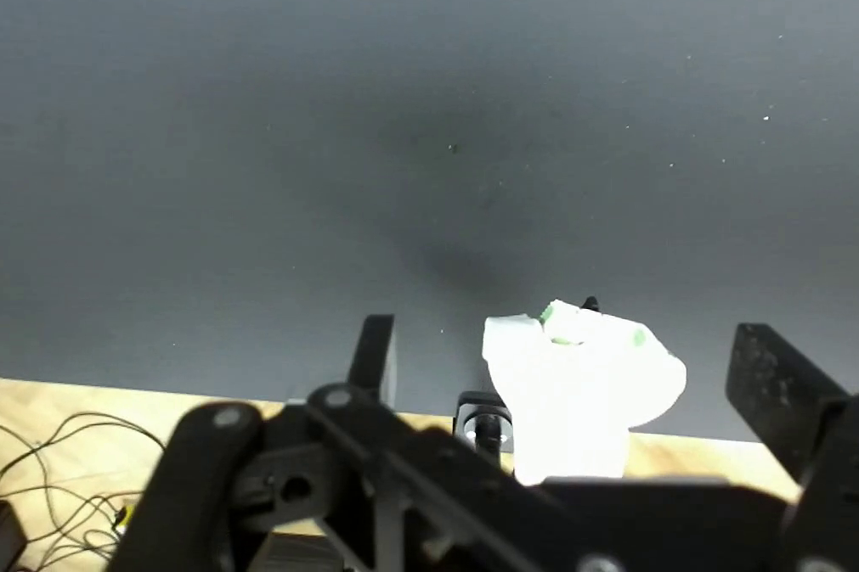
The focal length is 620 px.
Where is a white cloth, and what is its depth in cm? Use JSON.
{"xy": [586, 375], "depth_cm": 36.9}
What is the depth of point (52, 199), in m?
0.59
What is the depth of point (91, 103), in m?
0.54
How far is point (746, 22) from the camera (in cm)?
49.1
